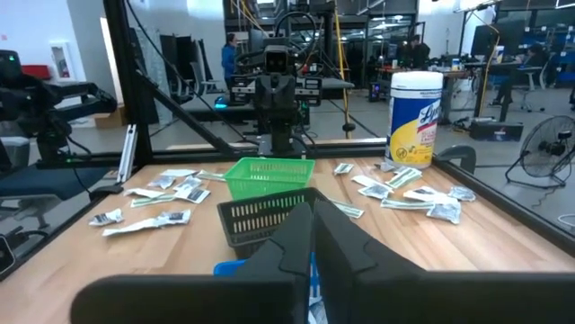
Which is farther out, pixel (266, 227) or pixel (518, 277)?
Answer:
pixel (266, 227)
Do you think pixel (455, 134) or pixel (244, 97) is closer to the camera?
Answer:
pixel (244, 97)
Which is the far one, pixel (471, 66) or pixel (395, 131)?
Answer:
pixel (471, 66)
